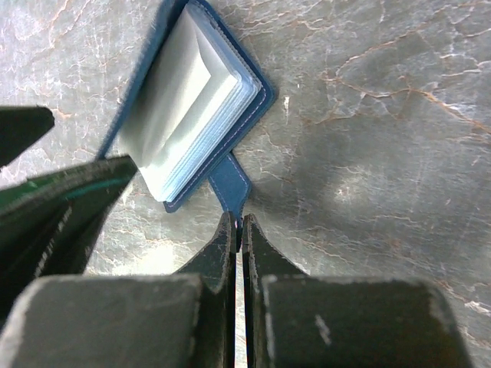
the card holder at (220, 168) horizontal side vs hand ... left
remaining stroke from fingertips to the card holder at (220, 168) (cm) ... 3
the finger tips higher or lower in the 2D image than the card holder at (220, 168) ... lower
